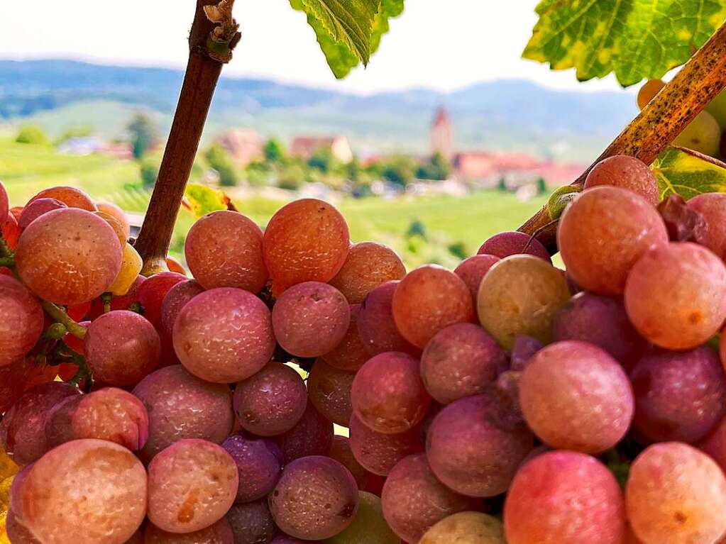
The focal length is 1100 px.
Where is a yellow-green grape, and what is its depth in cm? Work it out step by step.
Location: (521, 298)
Edge pixels: (487, 330), (555, 267)
Size in the image = sqrt((555 - 487)^2 + (330 - 267)^2) = 93 px
Real size ≈ 1.4 cm
Distance from the camera = focal length * real size / size in the image = 1100 * 1.4 / 93 = 16.6 cm
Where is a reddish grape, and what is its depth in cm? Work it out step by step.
Location: (575, 396)
Edge pixels: (532, 359), (622, 437)
Size in the image = sqrt((622 - 532)^2 + (437 - 359)^2) = 119 px
Real size ≈ 1.6 cm
Distance from the camera = focal length * real size / size in the image = 1100 * 1.6 / 119 = 14.8 cm
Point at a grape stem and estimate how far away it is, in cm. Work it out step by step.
Location: (64, 319)
Edge pixels: (42, 301), (84, 337)
Size in the image = sqrt((84 - 42)^2 + (337 - 301)^2) = 55 px
Real size ≈ 1.0 cm
Distance from the camera = focal length * real size / size in the image = 1100 * 1.0 / 55 = 20.0 cm
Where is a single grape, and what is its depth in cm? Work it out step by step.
Location: (607, 236)
Edge pixels: (573, 279), (641, 198)
Size in the image = sqrt((641 - 573)^2 + (279 - 198)^2) = 106 px
Real size ≈ 1.5 cm
Distance from the camera = focal length * real size / size in the image = 1100 * 1.5 / 106 = 15.6 cm
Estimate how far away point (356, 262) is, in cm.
20.0
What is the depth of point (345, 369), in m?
0.195
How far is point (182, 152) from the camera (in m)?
0.241
